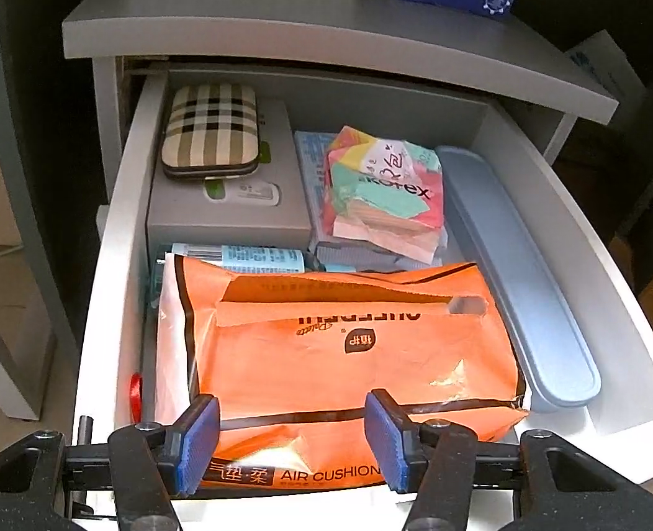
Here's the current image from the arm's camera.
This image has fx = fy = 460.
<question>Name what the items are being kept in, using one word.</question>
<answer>Drawer</answer>
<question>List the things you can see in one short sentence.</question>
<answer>I can see an orange plastic package, a plaid case, a grey box, a colourful packet, a blue and white tube and a long blue-grey case.</answer>
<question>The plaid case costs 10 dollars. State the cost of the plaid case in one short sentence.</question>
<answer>The plaid case costs 10 dollars.</answer>
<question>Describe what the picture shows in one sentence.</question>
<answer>A black gripper with blue pads is in front of an open drawer holding an orange package, a few cases and other small items.</answer>
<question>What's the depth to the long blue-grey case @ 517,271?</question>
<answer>The camera is 32.4 centimetres from the long blue-grey case @ 517,271.</answer>
